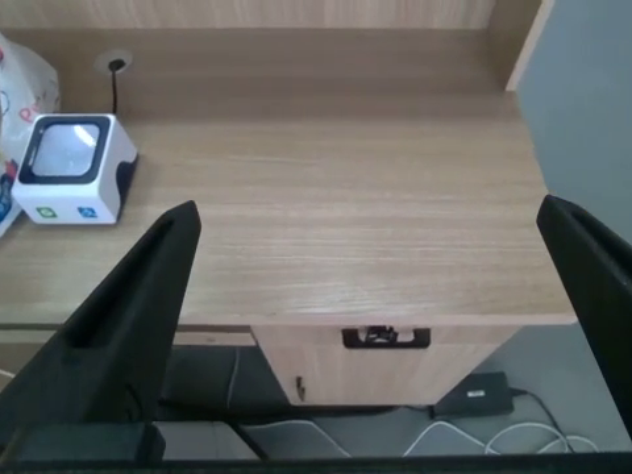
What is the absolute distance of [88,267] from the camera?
1.568 feet

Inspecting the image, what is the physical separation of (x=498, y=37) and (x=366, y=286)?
1.446 ft

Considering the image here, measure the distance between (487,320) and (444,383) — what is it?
394 millimetres

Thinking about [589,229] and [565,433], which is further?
[565,433]

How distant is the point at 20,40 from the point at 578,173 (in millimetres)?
1552

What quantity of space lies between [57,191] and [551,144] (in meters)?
1.551

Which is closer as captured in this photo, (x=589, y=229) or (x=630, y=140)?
(x=589, y=229)

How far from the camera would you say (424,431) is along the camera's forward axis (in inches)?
41.96

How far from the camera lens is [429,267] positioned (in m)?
0.468

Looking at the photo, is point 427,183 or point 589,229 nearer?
point 589,229

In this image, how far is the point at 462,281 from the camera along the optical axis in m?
0.459

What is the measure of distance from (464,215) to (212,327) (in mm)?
328

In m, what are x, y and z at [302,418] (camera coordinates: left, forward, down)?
(0.031, 1.082, 0.455)

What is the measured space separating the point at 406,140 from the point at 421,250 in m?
0.166

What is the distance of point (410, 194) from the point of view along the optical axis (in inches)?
20.33

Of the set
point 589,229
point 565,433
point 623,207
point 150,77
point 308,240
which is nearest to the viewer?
point 589,229

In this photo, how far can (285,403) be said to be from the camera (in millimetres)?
1064

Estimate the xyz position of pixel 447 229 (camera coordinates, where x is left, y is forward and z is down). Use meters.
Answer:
(-0.153, 0.491, -0.009)

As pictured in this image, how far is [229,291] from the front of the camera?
45.9 centimetres

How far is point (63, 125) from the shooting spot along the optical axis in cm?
49.4

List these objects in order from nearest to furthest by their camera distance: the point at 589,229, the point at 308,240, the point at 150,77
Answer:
1. the point at 589,229
2. the point at 308,240
3. the point at 150,77

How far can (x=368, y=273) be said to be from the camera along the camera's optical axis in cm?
46.5

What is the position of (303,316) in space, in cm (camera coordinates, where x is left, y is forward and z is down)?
(1.1, 44.9, 8.3)
